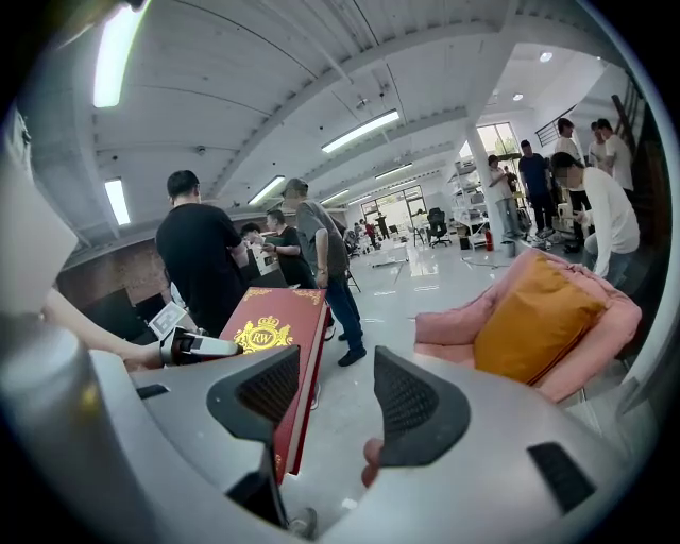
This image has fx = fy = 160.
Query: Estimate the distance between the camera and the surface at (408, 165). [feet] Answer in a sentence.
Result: In this image, the depth of the surface at (408, 165) is roughly 12.5 feet.
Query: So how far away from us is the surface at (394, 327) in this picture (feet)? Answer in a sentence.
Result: The distance from the camera to the surface at (394, 327) is 5.5 feet.
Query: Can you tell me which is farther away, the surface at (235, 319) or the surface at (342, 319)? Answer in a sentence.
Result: Looking at the surface at (235, 319) and the surface at (342, 319), the one further back is the surface at (342, 319).
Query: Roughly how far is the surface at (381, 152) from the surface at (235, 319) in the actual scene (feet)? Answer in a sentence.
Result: A string stretched from the surface at (381, 152) to the surface at (235, 319) would measure 14.7 feet.
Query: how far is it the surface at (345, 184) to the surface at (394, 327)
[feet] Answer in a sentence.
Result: distance from the surface at (345, 184) to the surface at (394, 327) is roughly 15.1 feet
